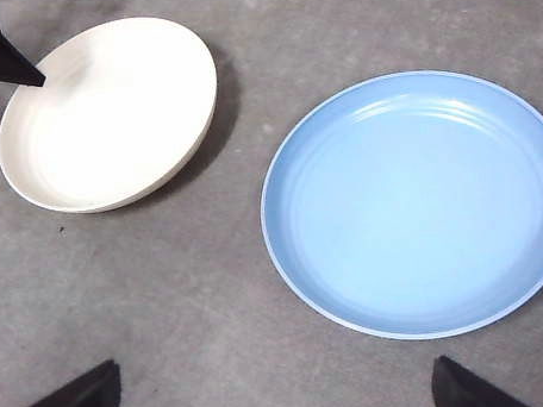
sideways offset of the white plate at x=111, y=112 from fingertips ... left: 14.4 cm
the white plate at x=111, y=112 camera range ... 47.1 cm
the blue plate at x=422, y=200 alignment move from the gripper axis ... right: 10.0 cm, then down: 3.2 cm
